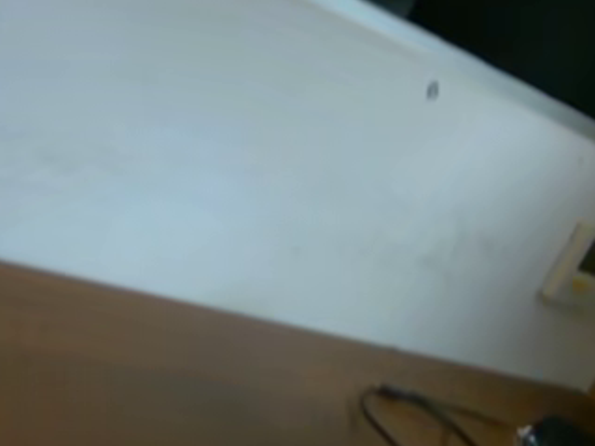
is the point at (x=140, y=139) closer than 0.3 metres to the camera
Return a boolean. false
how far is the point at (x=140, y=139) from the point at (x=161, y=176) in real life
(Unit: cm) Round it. 5 centimetres
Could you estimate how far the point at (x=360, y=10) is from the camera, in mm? 652 millimetres
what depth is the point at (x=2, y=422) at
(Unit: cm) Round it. 40 centimetres
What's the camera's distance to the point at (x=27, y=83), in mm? 548 millimetres
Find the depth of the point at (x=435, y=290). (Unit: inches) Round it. 34 inches
